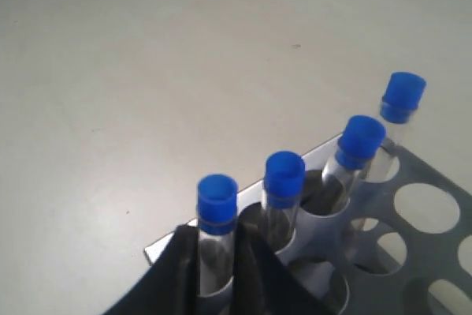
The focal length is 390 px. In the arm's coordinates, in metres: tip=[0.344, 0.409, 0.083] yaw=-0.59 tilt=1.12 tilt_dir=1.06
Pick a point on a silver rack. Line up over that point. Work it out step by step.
Silver rack: pixel (432, 252)
Spot straight below the gripper: (217, 252)
Error right in the picture ~ 0.070 m
Error up in the picture ~ 0.006 m
Picture right, in the arm's axes = (cos(yaw), sin(yaw)) = (cos(-0.59), sin(-0.59)) = (0.831, -0.556)
Picture up, in the arm's axes = (-sin(yaw), cos(yaw)) = (0.556, 0.831)
Move = error right * picture right + error up * picture up = 0.070 * (0.831, -0.556) + 0.006 * (0.556, 0.831) = (0.062, -0.034) m
Goal = tip + move = (0.344, 0.409) + (0.062, -0.034) = (0.406, 0.375) m
Distance to move = sqrt(0.062**2 + (-0.034)**2) = 0.071 m
Lined up already (within 0.02 m)? 0.071 >= 0.02, so no
